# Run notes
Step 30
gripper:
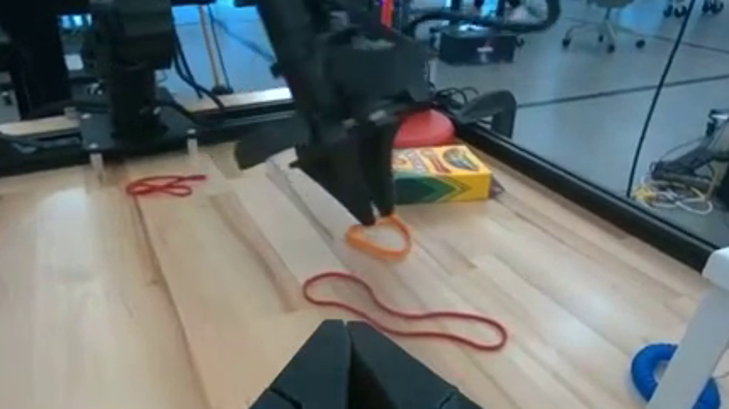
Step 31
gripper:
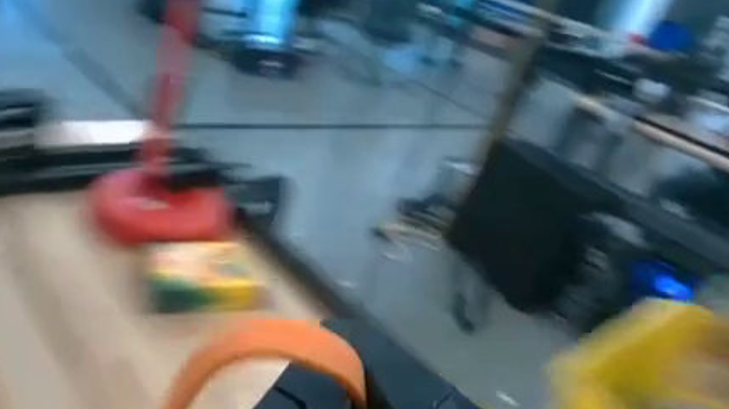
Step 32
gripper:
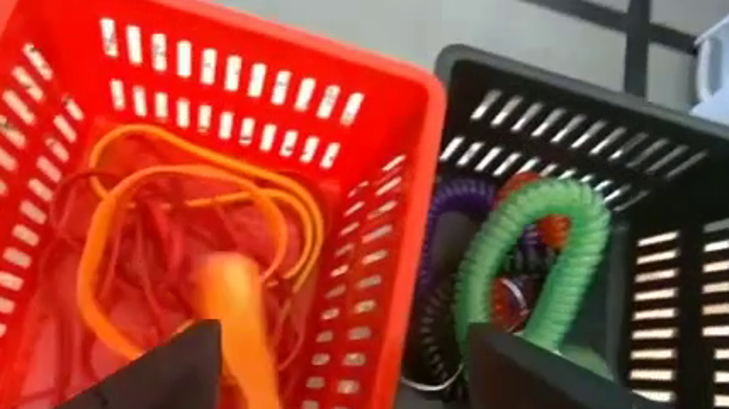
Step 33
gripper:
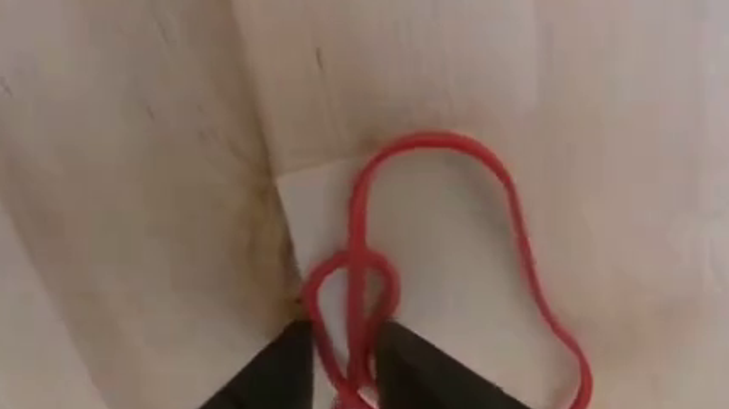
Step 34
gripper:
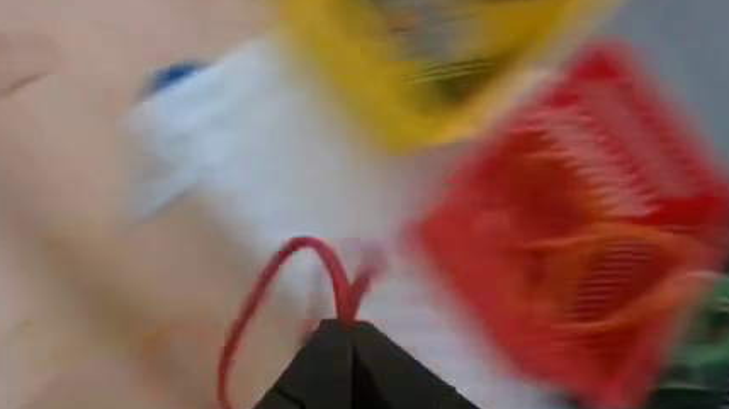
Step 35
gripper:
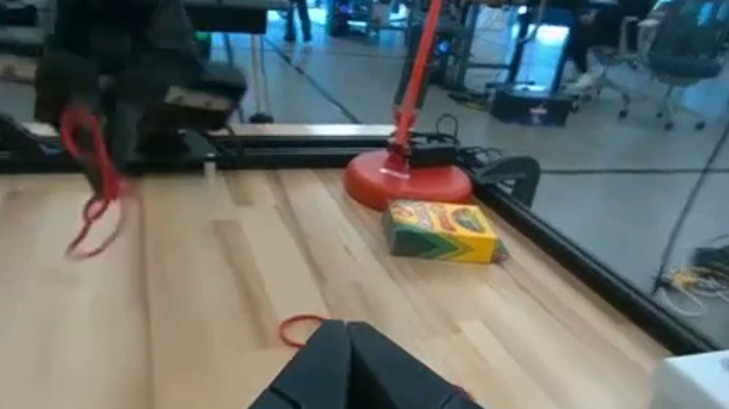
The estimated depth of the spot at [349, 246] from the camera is 2 ft.
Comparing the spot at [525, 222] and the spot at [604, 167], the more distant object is the spot at [604, 167].
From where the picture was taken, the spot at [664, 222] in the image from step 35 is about 10 ft away.
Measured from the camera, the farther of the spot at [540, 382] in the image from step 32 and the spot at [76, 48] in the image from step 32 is the spot at [76, 48] in the image from step 32.
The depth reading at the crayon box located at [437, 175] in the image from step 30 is 2 ft.
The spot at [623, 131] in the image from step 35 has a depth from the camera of 15 ft.
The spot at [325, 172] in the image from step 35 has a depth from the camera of 2 ft.
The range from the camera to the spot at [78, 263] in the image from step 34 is 1 ft.
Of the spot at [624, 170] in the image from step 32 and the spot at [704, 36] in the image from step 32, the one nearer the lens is the spot at [624, 170] in the image from step 32.
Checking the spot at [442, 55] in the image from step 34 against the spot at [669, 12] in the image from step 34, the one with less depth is the spot at [442, 55] in the image from step 34.
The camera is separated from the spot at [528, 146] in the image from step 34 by 1 ft.
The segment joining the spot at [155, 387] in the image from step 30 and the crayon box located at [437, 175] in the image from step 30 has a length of 1 ft.
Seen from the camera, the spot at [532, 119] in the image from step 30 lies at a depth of 11 ft.
